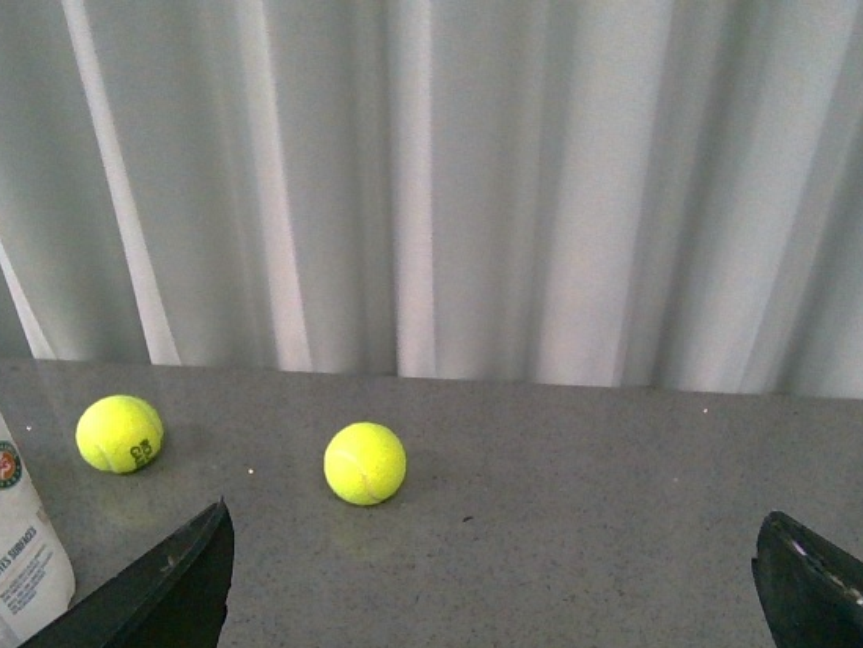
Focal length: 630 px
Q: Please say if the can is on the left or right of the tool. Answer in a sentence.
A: Measured against the claw, the can lies left.
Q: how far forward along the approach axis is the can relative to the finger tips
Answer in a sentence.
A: The can lies ahead of the gripper tips, along the gripper axis, by 0.184 meters.
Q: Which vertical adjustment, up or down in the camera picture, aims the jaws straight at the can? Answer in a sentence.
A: Pointing the TCP at the can means moving it in the image down.
